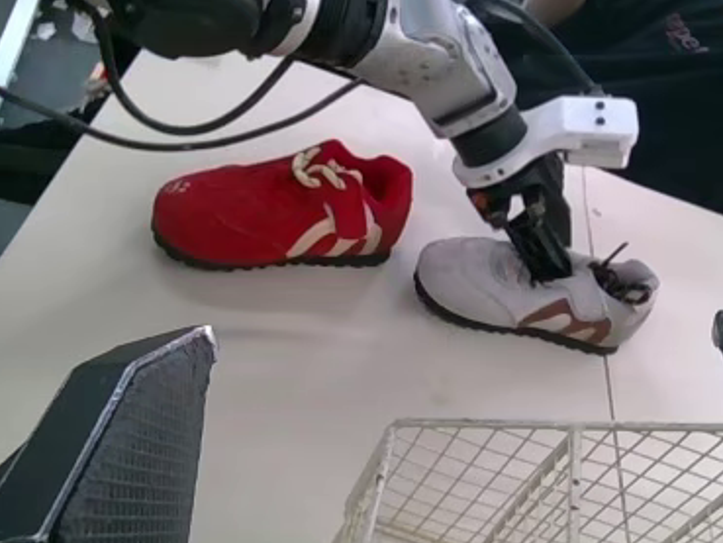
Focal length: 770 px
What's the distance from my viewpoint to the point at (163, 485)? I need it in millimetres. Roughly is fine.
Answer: 84 millimeters
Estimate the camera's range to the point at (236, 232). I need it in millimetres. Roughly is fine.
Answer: 457 millimeters
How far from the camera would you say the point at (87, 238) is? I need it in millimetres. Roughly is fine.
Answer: 466 millimeters
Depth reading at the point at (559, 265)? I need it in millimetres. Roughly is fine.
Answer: 487 millimeters
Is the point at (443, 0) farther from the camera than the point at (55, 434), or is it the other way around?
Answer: the point at (443, 0)
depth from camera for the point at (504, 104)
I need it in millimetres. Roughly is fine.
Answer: 457 millimeters
